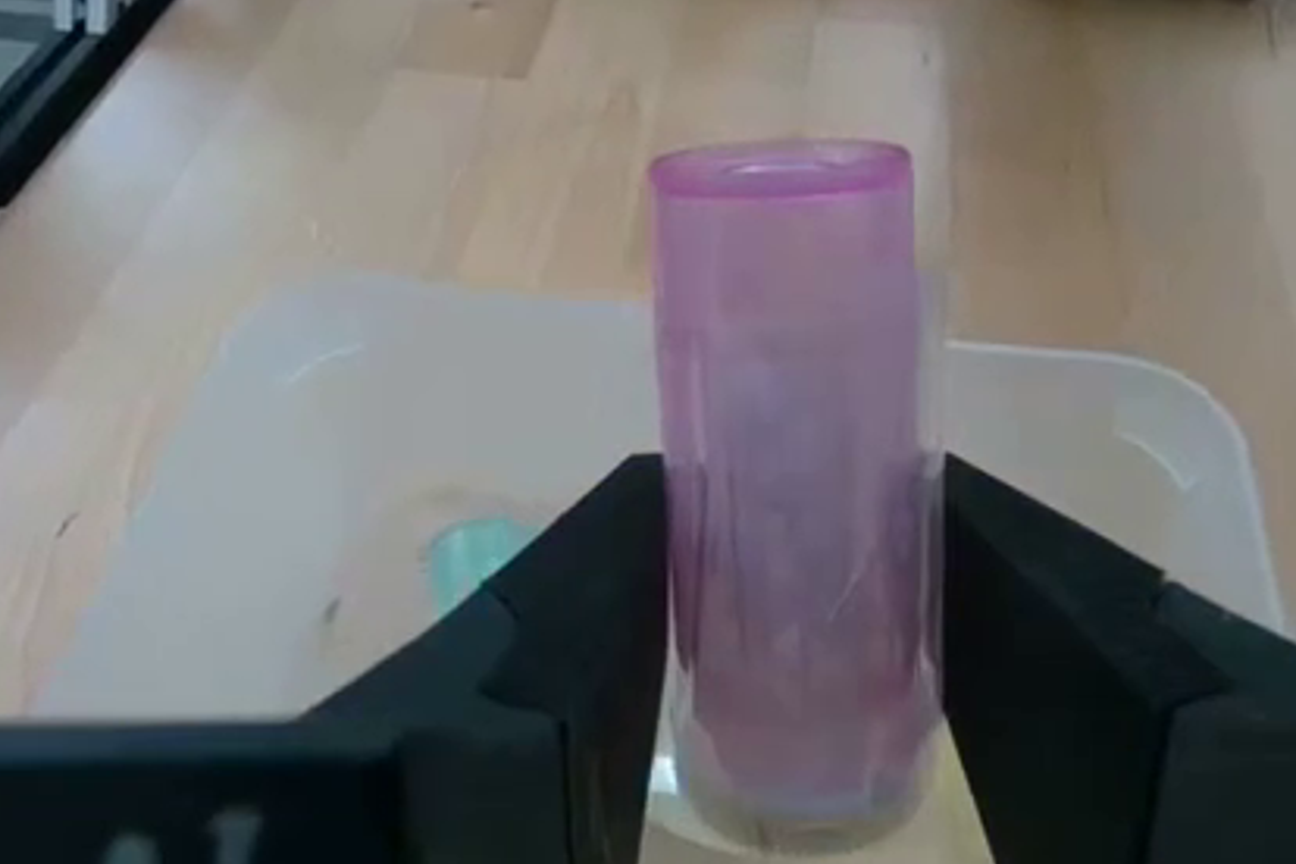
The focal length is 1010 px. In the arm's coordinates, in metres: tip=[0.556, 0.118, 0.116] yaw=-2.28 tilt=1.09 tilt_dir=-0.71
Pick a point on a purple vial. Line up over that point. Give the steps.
Purple vial: at (787, 474)
Going straight down, the gripper lands at: (813, 506)
Offset right in the image ≈ -0.003 m
Offset up in the image ≈ -0.008 m, ignoring height (the point only appears above the landing spot because of the viewpoint)
Image right, in the arm's axes = (cos(yaw), sin(yaw)) = (cos(-2.28), sin(-2.28)) = (-0.651, -0.759)
Image up, in the arm's axes = (-sin(yaw), cos(yaw)) = (0.759, -0.651)
Move = offset right × image right + offset up × image up = -0.003 × (-0.651, -0.759) + (-0.008) × (0.759, -0.651) = (-0.004, 0.007) m
New position = tip + move = (0.556, 0.118) + (-0.004, 0.007) = (0.552, 0.125) m
Length of the move = √((-0.004)² + 0.007²) = 0.008 m
Lined up already (within 0.02 m)? 0.008 < 0.02, so yes
